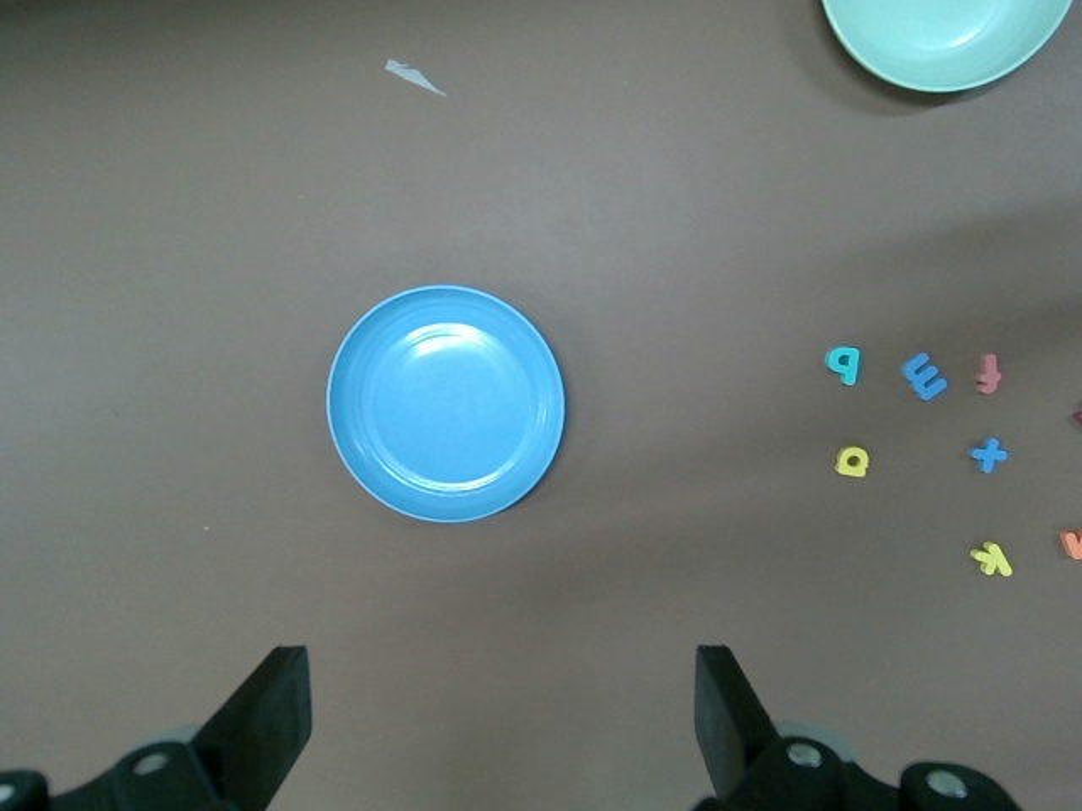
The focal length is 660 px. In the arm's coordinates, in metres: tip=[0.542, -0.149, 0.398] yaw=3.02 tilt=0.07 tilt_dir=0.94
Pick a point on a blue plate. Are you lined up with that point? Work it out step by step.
Blue plate: at (445, 389)
Spot straight below the gripper: (550, 418)
Error right in the image ≈ -0.090 m
Error up in the image ≈ 0.024 m
Image right, in the arm's axes = (cos(yaw), sin(yaw)) = (cos(3.02), sin(3.02)) = (-0.993, 0.121)
Image up, in the arm's axes = (-sin(yaw), cos(yaw)) = (-0.121, -0.993)
Move = error right × image right + error up × image up = -0.090 × (-0.993, 0.121) + 0.024 × (-0.121, -0.993) = (0.086, -0.035) m
New position = tip + move = (0.542, -0.149) + (0.086, -0.035) = (0.628, -0.184) m
Distance to move = √(0.086² + (-0.035)²) = 0.093 m
Lined up (within 0.02 m)? 0.093 ≥ 0.02, so no
